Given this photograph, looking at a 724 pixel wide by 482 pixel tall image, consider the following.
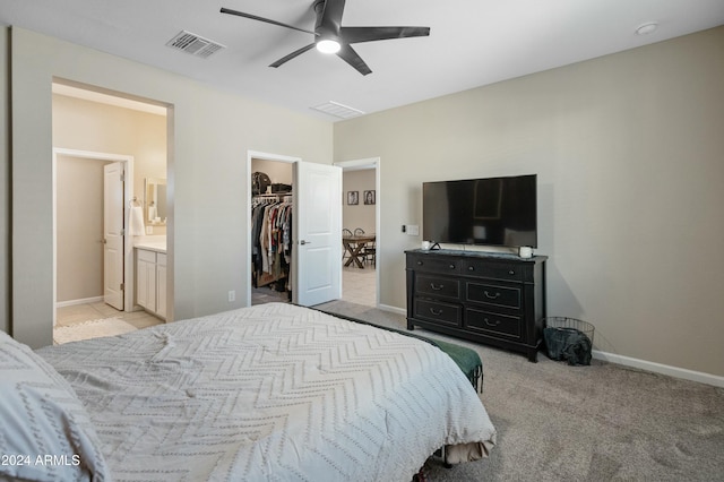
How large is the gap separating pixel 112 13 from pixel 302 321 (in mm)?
2579

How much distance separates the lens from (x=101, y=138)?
4.49 meters

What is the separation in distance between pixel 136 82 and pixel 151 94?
0.15 m

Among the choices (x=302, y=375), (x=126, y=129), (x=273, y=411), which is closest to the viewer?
(x=273, y=411)

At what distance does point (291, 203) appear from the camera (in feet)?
17.5

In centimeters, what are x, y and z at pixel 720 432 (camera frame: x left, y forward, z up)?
(-208, 204, -111)

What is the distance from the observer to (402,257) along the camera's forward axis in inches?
178

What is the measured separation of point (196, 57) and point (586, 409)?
13.5ft

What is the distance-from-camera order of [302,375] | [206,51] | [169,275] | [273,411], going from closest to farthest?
[273,411] < [302,375] < [206,51] < [169,275]

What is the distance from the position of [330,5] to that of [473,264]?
2.40 meters

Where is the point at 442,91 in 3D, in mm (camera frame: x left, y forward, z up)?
(-905, 3932, 1677)

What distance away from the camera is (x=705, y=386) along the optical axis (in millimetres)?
2623

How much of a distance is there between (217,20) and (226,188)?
184 cm

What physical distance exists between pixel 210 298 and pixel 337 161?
2607mm

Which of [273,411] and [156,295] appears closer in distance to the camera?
[273,411]

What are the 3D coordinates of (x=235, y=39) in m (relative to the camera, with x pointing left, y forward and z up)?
(1.02, 2.85, 1.64)

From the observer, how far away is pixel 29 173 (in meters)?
2.75

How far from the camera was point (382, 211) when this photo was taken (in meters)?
4.68

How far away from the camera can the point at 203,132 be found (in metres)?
3.79

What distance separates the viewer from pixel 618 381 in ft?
8.79

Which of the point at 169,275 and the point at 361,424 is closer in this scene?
the point at 361,424

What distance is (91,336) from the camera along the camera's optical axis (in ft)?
12.0

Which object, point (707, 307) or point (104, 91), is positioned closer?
point (707, 307)
